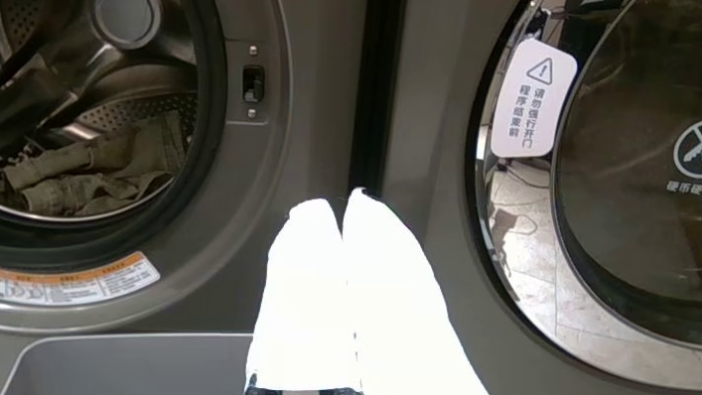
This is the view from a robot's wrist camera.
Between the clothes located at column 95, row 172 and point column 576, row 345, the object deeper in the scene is the clothes located at column 95, row 172.
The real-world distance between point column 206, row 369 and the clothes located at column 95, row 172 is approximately 12.6 inches.
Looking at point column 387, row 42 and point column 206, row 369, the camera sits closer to point column 387, row 42.
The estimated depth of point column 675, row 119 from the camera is 22.6 inches.
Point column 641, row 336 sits 25.9 inches from the camera.
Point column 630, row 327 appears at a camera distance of 25.7 inches.
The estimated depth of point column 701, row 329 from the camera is 26.4 inches.
